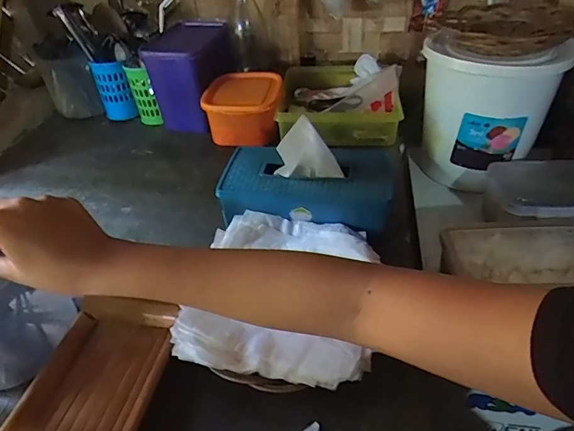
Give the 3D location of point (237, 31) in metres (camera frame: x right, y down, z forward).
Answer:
(-0.101, -0.375, 0.836)

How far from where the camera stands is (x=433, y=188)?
0.850 meters

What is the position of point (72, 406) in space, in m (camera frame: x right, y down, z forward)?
(-0.221, 0.197, 0.421)

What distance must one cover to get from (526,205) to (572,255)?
0.305ft

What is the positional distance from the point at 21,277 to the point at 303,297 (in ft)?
0.756

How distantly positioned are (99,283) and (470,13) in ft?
2.638

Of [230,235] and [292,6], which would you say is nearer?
[230,235]

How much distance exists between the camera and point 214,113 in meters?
0.784

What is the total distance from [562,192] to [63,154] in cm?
94.4

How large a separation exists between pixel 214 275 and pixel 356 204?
270mm

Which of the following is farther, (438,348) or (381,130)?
(381,130)

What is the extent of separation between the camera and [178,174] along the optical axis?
75.9cm

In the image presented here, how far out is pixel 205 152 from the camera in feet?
2.704

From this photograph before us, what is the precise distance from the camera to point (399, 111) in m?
0.731

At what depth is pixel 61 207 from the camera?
0.348m

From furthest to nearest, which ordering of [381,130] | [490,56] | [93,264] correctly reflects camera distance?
1. [381,130]
2. [490,56]
3. [93,264]

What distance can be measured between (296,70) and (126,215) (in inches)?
19.34

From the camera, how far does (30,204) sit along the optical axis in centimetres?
33.2

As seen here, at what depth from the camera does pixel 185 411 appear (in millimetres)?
387

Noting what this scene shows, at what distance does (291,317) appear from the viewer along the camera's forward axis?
1.101ft

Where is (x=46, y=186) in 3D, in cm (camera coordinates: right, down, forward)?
(-44.1, -5.4, 74.9)

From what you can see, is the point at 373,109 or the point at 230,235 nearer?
the point at 230,235

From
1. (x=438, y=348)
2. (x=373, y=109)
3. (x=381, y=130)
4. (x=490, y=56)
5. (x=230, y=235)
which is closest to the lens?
(x=438, y=348)
